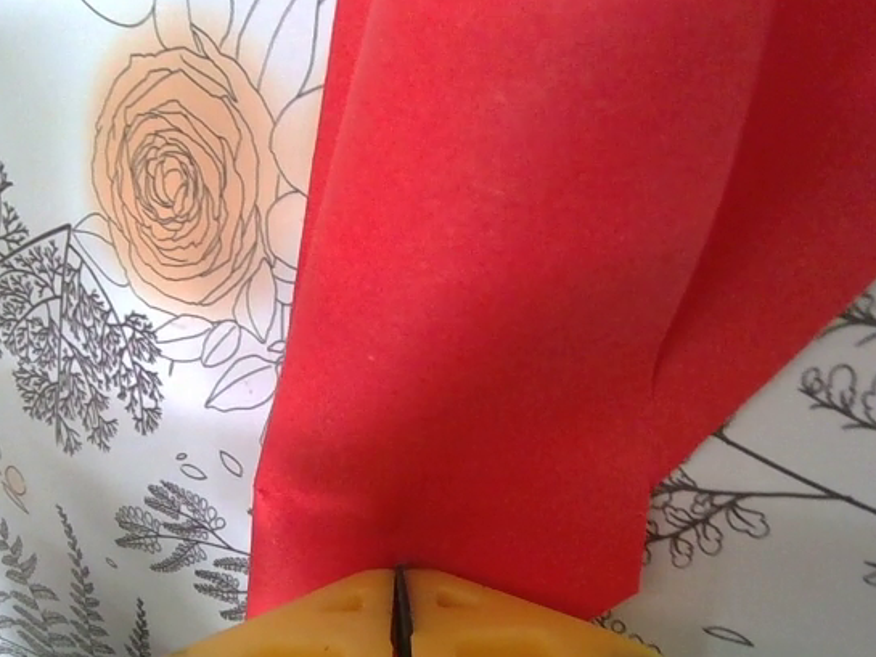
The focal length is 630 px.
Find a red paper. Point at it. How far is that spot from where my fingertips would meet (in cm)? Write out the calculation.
Where the fingertips would meet: at (401, 596), depth ≈ 9.3 cm
Red paper: at (601, 190), depth ≈ 6.4 cm
Ahead = object depth - fingertip depth = 6.4 - 9.3 = -2.9 cm
Right of the fingertips ≈ 2.0 cm
Down from the fingertips ≈ -5.3 cm
Straight-line distance = sqrt(ahead^2 + right^2 + down^2) = sqrt((-2.9)^2 + 2.0^2 + (-5.3)^2) = 6.4 cm
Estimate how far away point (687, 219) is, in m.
0.062
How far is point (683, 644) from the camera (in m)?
0.075
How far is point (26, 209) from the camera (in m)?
0.118
